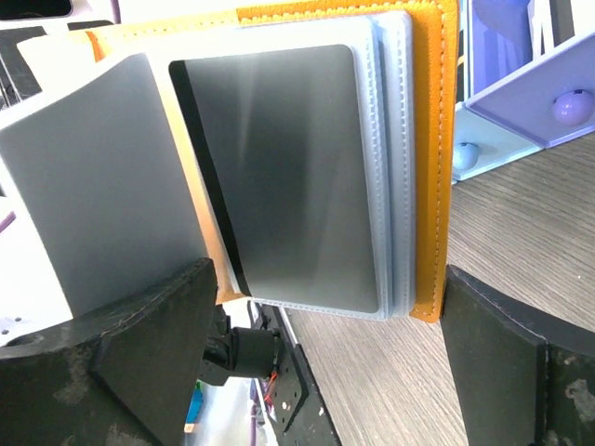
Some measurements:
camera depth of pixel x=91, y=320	0.094 m
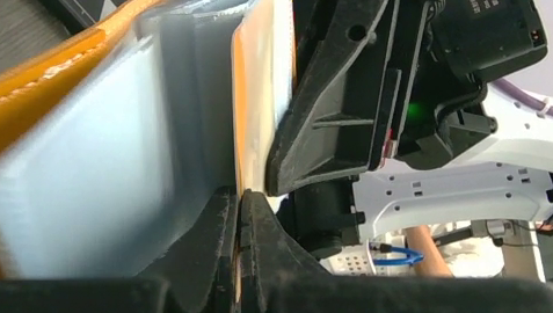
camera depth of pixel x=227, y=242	0.099 m
